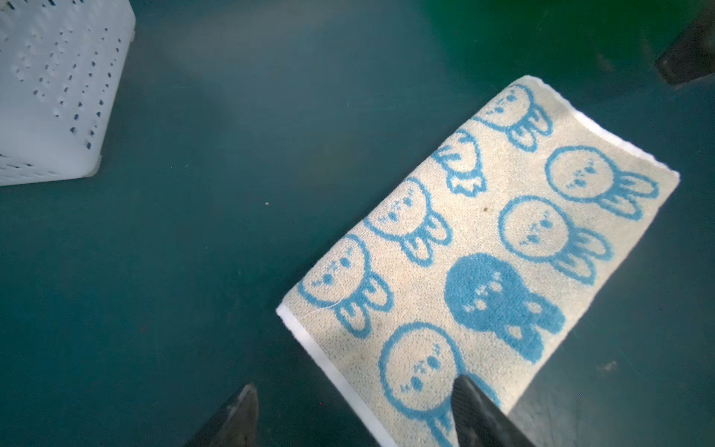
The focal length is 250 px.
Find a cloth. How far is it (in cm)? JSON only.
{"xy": [458, 284], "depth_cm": 16.4}
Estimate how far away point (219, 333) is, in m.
0.167
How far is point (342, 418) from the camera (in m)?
0.150
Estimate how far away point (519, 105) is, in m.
0.210
